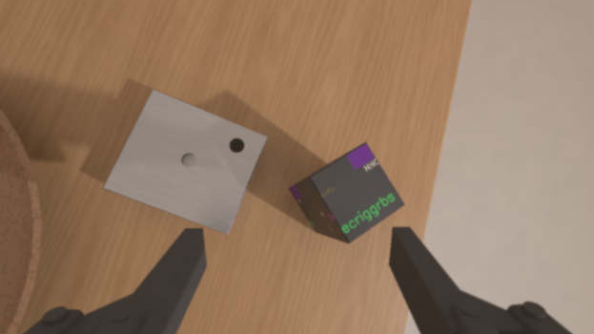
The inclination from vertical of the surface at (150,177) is 90 degrees.
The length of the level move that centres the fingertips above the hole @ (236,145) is 2.3 in.
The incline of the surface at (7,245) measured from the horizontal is 30 degrees.
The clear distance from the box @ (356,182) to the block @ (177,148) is 1.0 in.
